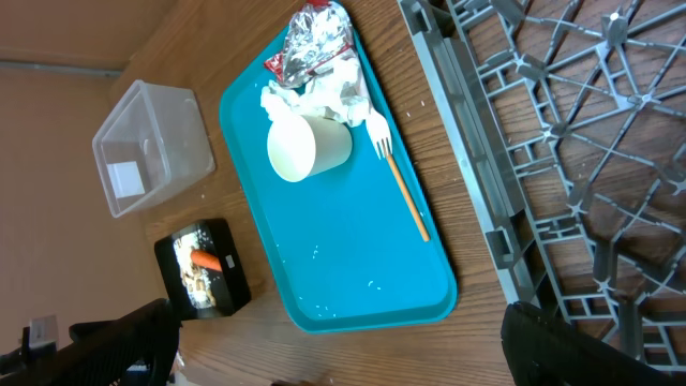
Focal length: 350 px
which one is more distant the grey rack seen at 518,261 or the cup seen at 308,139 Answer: the cup
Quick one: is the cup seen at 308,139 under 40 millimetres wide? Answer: no
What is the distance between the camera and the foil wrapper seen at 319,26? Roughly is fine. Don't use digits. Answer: three hundred ninety-seven millimetres
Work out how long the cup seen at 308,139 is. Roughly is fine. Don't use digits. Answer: ninety-nine millimetres
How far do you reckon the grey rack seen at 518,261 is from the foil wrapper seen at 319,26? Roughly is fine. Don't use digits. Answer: three hundred nineteen millimetres
